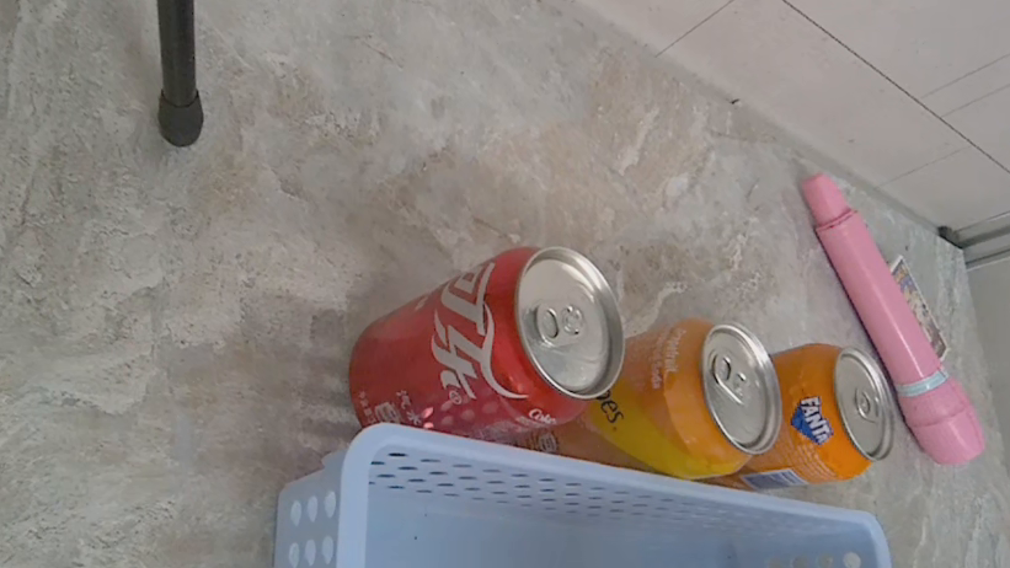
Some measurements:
Suppose someone rolled the orange can at <837, 391> directly at the red can at <492, 360>. Would it head toward the left or right of the photo?
Answer:
Left.
If the wrist camera rolled 180 degrees about its lens axis, on which side of the red can at <492, 360> would the orange can at <837, 391> appear, right or left?
Answer:
Left.
